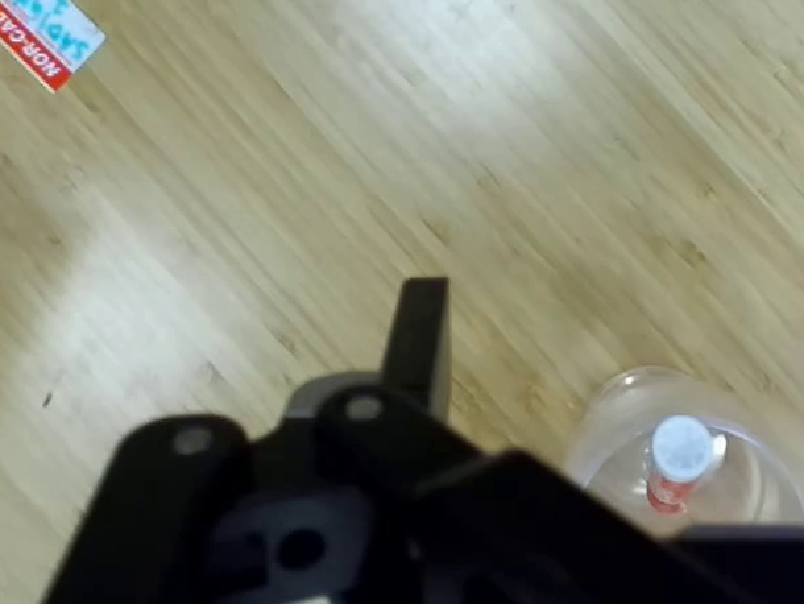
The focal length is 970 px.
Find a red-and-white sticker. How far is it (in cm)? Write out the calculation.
Location: (36, 20)
Endpoints: (16, 56), (70, 0)
Size in the image = √((70 - 16)² + (56 - 0)²) = 78 px
True size ≈ 3.7 cm
Depth = focal length · true size / size in the image = 970 · 3.7 / 78 = 46.0 cm
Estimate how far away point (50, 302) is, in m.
0.461
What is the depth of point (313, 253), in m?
0.454
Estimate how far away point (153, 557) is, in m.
0.089
